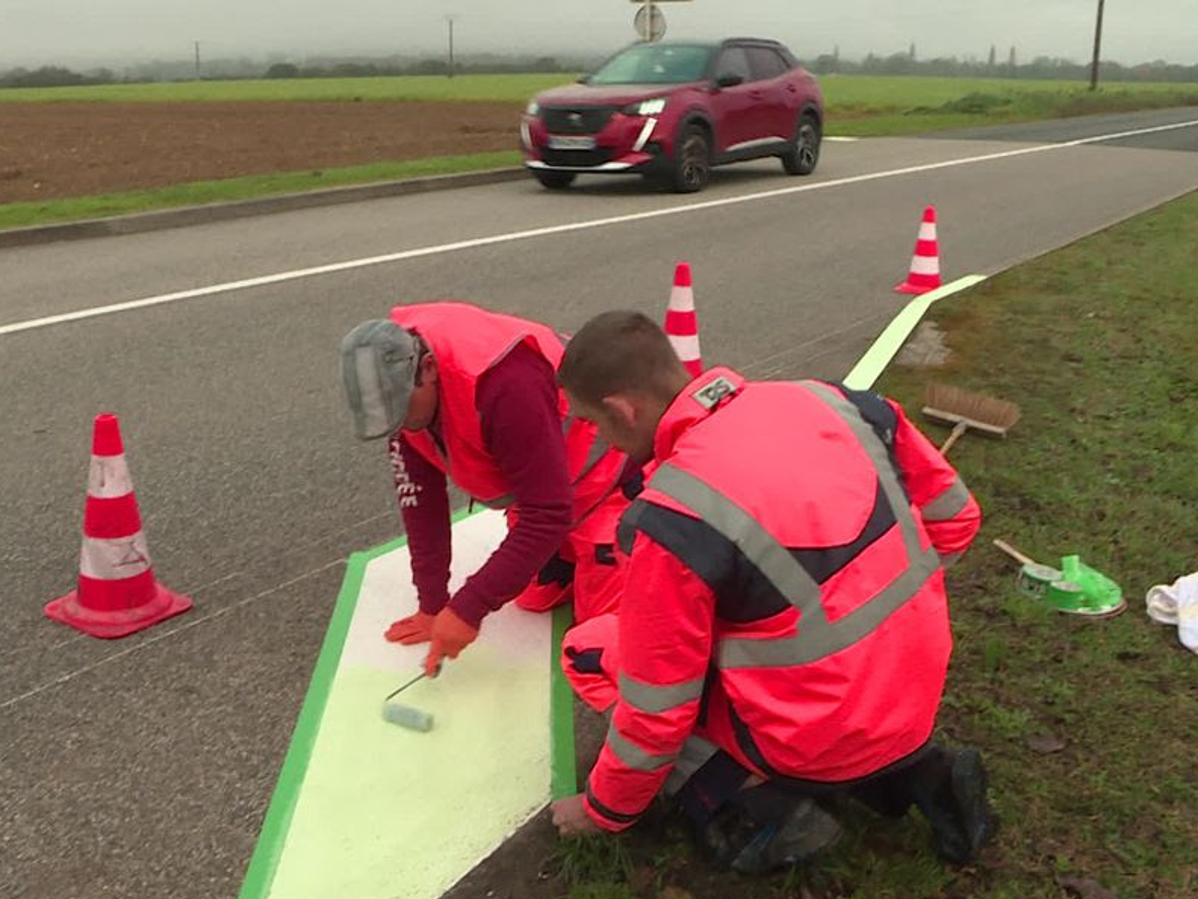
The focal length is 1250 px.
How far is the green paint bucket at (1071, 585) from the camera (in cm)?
366.6
